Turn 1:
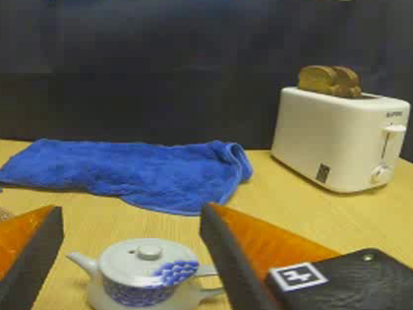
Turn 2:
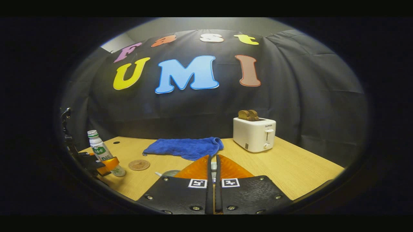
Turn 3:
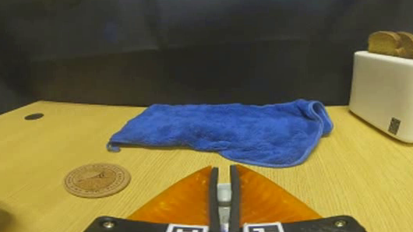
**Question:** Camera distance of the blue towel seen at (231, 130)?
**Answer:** 43.0 centimeters

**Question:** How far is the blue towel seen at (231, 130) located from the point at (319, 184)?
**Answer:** 19.1 centimeters

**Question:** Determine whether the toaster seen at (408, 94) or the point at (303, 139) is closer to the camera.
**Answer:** The toaster seen at (408, 94)

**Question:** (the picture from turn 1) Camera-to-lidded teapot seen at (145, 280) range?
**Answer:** 17.7 centimeters

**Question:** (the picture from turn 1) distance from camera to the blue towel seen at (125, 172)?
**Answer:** 45.8 centimeters

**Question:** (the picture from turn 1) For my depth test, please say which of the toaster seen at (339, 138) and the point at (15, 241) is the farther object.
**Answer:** The toaster seen at (339, 138)

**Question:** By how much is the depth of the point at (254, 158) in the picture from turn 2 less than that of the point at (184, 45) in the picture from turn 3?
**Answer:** 21.8 centimeters

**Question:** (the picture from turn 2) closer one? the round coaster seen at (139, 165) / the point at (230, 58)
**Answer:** The round coaster seen at (139, 165)

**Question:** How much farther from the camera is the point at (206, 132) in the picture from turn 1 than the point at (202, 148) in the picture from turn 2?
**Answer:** 17.2 centimeters

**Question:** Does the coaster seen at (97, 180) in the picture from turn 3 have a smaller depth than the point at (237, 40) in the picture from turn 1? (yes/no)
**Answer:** Yes

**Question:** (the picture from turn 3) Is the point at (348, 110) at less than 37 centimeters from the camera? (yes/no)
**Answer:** No

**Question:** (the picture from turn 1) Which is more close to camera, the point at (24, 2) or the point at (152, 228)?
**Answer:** The point at (152, 228)

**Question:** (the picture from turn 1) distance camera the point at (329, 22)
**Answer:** 58.7 centimeters

